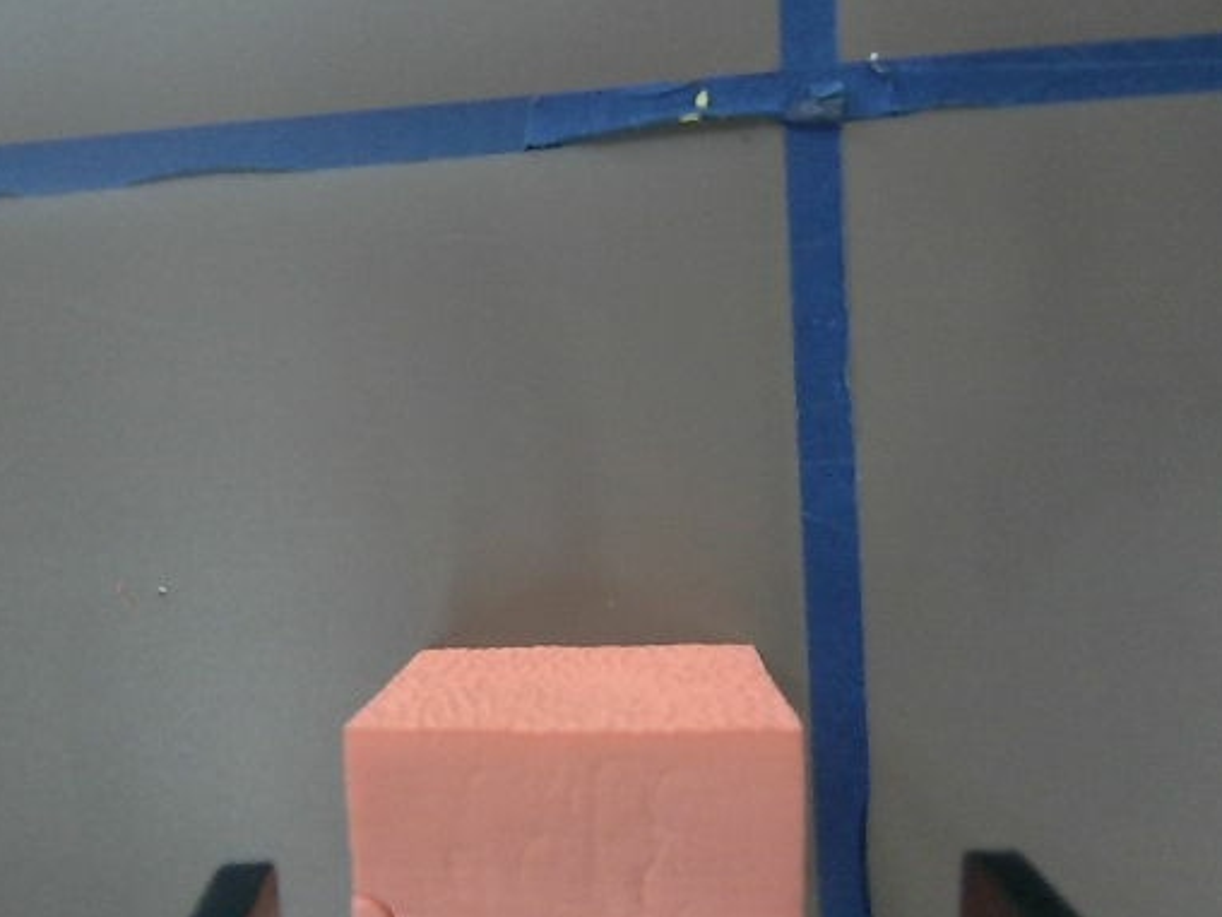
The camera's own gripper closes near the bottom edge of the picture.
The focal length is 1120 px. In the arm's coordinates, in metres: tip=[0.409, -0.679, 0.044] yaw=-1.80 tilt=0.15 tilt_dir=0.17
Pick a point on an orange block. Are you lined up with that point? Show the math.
Orange block: at (580, 819)
Going straight down, the gripper lands at: (612, 882)
Error right in the image ≈ -0.004 m
Error up in the image ≈ 0.014 m
Image right, in the arm's axes = (cos(yaw), sin(yaw)) = (cos(-1.80), sin(-1.80)) = (-0.227, -0.974)
Image up, in the arm's axes = (-sin(yaw), cos(yaw)) = (0.974, -0.227)
Move = error right * image right + error up * image up = -0.004 * (-0.227, -0.974) + 0.014 * (0.974, -0.227) = (0.015, 0.001) m
New position = tip + move = (0.409, -0.679) + (0.015, 0.001) = (0.424, -0.678) m
Distance to move = sqrt(0.015^2 + 0.001^2) = 0.015 m
Lined up (within 0.02 m)? 0.015 < 0.02, so yes
